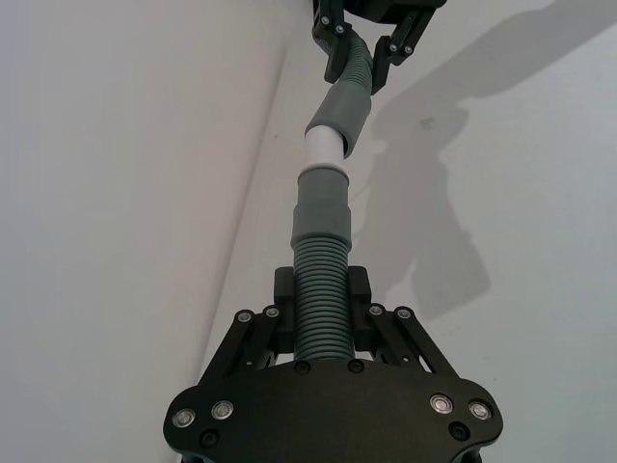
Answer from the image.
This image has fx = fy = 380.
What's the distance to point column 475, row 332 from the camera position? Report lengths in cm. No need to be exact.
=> 27cm
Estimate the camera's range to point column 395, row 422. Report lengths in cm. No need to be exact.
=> 9cm
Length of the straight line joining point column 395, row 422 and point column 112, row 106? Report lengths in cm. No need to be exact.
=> 45cm
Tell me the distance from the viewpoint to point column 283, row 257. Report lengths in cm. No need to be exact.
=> 42cm
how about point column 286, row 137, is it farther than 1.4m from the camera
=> no
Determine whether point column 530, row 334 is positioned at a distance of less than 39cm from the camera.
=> yes
